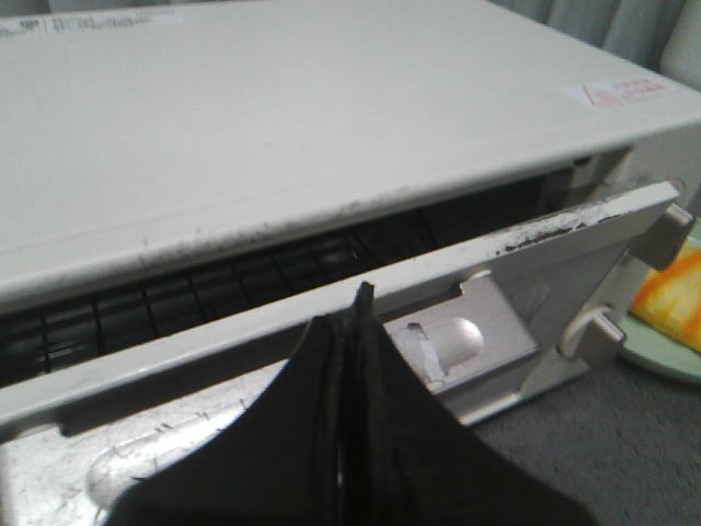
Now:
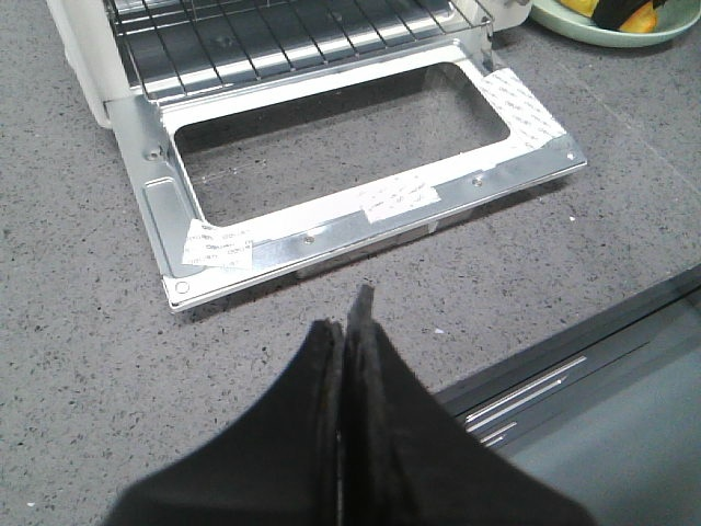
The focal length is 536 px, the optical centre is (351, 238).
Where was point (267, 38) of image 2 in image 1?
hidden
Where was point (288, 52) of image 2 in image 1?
hidden
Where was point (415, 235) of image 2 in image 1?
out of view
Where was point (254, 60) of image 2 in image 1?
hidden
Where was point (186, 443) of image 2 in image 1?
out of view
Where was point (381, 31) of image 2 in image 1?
hidden
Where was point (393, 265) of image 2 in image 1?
out of view
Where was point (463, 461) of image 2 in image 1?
on the gripper
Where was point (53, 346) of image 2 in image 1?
out of view
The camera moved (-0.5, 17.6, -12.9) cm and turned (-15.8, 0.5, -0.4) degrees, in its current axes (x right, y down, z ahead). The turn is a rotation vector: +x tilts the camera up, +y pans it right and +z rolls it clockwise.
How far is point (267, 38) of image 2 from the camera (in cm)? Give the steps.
Match in image 1: hidden, so can't triangulate
Estimated depth ≈ 41.1 cm
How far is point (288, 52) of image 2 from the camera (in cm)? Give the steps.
Match in image 1: hidden, so can't triangulate
Estimated depth ≈ 40.3 cm
